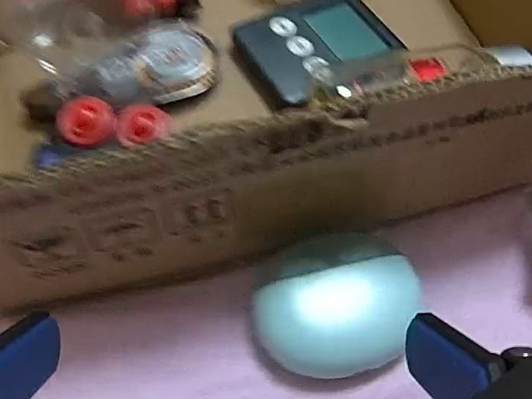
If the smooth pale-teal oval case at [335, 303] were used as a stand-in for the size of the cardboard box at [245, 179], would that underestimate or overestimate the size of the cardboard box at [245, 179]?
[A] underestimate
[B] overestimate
A
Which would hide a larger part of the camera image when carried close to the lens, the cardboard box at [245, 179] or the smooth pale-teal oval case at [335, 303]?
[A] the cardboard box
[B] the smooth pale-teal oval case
A
